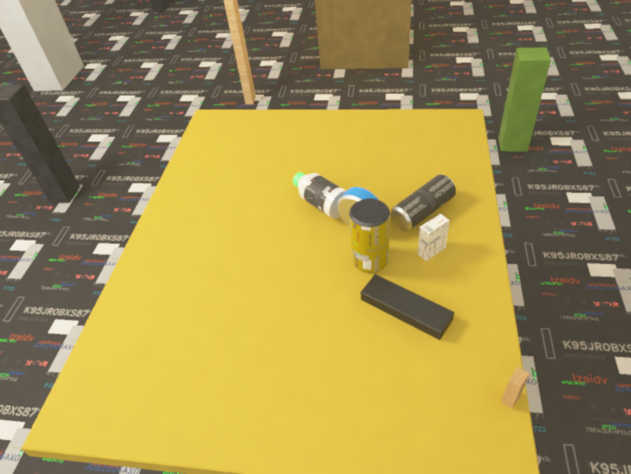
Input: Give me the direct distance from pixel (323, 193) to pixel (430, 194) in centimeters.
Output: 20 cm
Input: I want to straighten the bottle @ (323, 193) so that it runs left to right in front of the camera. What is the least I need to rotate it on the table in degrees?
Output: 46°
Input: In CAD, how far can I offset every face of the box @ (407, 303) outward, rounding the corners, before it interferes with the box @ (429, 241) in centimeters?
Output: 9 cm
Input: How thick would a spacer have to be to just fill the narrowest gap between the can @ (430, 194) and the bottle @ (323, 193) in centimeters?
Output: 9 cm
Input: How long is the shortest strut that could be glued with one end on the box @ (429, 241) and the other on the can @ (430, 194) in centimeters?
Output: 4 cm
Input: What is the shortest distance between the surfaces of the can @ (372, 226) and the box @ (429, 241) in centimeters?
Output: 5 cm
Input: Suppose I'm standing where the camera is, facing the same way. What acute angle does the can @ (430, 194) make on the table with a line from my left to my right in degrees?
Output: 41°
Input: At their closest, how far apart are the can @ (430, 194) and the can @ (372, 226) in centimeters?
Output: 6 cm
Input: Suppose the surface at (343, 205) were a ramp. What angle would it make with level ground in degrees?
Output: 89°
